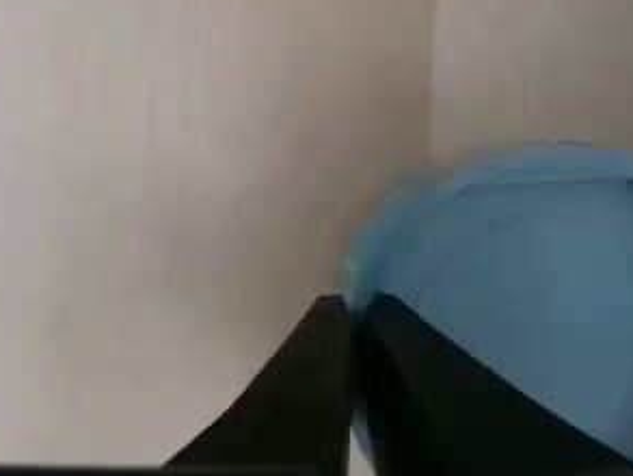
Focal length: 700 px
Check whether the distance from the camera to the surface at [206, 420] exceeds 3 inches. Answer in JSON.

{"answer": true}

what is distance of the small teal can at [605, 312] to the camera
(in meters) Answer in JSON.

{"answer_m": 0.128}

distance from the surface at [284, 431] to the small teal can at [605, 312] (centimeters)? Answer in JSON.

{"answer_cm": 8.3}

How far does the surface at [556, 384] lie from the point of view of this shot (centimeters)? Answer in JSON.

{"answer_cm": 12.9}

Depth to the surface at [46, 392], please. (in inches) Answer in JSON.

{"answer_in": 5.4}

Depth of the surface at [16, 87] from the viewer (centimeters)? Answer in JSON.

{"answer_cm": 13.0}

